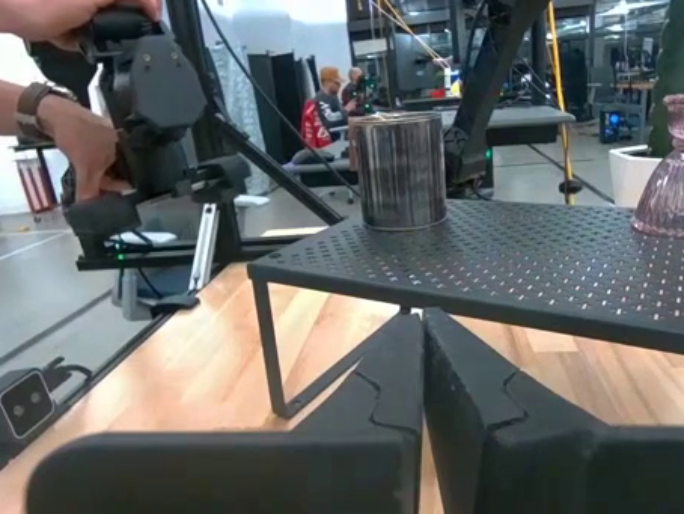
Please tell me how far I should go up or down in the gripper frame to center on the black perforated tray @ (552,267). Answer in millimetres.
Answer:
down: 62 millimetres
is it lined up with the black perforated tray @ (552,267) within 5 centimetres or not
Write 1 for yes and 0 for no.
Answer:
0
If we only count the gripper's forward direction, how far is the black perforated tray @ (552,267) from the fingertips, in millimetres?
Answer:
181 millimetres
